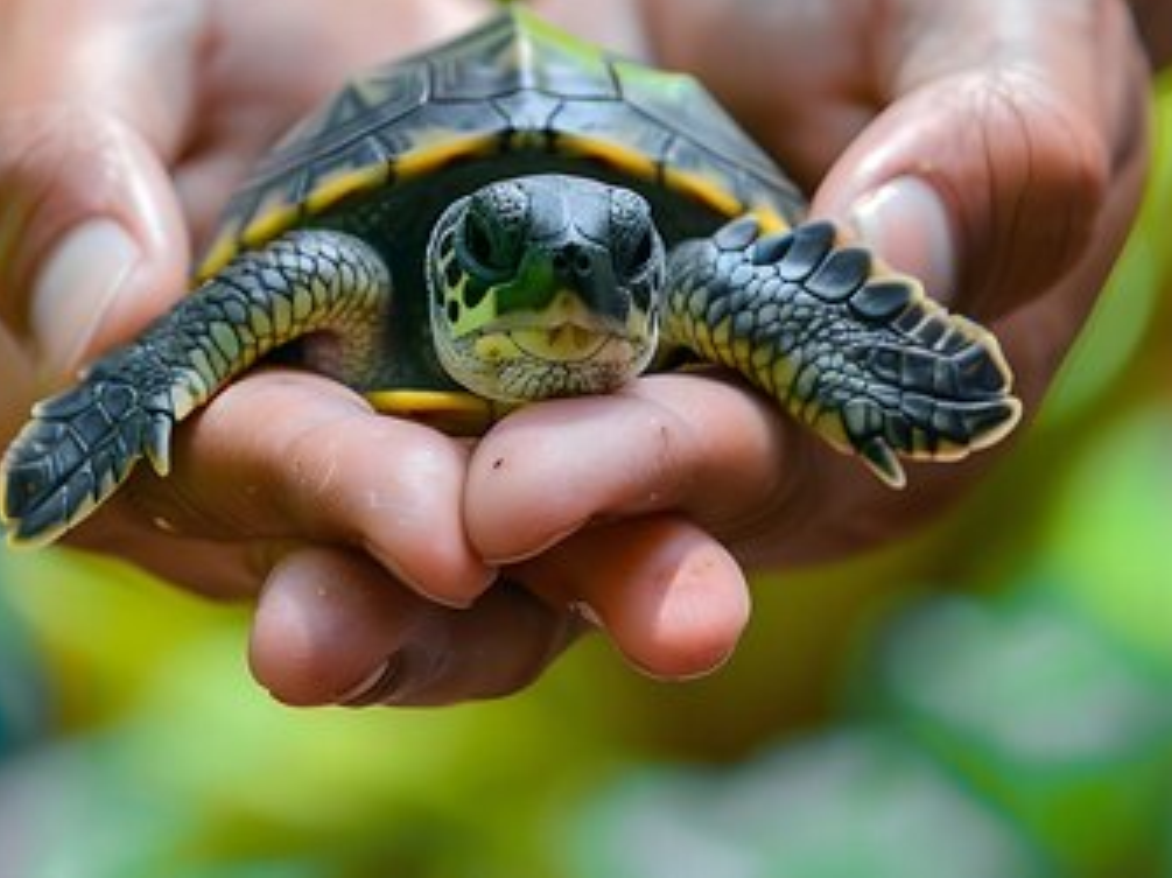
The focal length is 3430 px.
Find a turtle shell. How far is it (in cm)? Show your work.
Location: (502, 138)
Opposite edges: (236, 194), (739, 131)
Size in pixels = sqrt((739 - 236)^2 + (194 - 131)^2) = 507 px
Real size: about 7.6 cm
Depth = focal length * real size / size in pixels = 3430 * 7.6 / 507 = 51.4 cm
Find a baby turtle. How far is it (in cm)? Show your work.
Location: (523, 274)
Opposite edges: (33, 414), (984, 330)
Size in pixels = sqrt((984 - 33)^2 + (414 - 330)^2) = 955 px
Real size: about 13.4 cm
Depth = focal length * real size / size in pixels = 3430 * 13.4 / 955 = 48.1 cm
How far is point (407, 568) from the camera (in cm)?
42.2
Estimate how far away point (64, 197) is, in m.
0.480
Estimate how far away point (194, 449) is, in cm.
45.8
